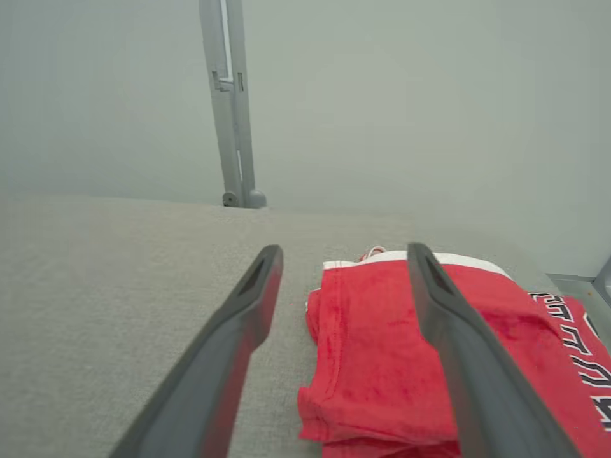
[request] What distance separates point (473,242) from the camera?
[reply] 0.402 m.
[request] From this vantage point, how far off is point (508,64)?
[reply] 0.510 m.
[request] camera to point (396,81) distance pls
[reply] 0.552 m.
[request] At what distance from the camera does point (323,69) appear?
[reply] 0.557 m.
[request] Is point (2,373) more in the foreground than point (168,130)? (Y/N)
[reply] Y.
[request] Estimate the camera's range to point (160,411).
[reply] 0.057 m.
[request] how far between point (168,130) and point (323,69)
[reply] 0.338 m.
